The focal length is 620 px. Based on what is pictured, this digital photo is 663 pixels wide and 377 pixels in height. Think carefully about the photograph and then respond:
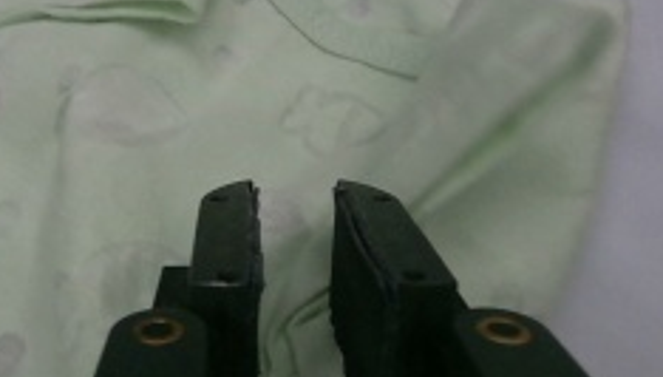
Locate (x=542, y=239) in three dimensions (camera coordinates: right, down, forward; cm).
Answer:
(3.4, 0.8, 10.6)

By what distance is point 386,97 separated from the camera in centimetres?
14.9

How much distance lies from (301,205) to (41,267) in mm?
52

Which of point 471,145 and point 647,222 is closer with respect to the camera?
point 471,145

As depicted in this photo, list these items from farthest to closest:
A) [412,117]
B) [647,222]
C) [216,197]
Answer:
1. [647,222]
2. [412,117]
3. [216,197]

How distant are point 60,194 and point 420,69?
3.47 inches

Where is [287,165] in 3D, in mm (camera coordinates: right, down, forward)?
(-10, -5, 134)

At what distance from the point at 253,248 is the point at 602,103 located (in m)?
0.08

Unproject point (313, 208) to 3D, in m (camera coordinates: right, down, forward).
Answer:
(-0.004, 0.003, 0.107)

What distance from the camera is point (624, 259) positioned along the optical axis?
137mm

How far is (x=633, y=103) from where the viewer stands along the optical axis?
0.522 ft

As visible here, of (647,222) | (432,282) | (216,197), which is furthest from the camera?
(647,222)

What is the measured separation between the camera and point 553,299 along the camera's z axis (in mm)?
112

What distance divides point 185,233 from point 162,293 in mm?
37

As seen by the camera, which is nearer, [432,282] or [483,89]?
[432,282]

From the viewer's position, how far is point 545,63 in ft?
0.37

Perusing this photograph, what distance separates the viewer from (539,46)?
0.11 metres

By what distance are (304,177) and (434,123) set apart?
1.25 inches

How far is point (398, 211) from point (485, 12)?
5.3 cm

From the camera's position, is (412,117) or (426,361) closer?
(426,361)

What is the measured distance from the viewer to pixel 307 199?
4.34 inches

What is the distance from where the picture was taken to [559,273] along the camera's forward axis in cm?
11.0

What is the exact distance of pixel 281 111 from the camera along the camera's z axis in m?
0.14
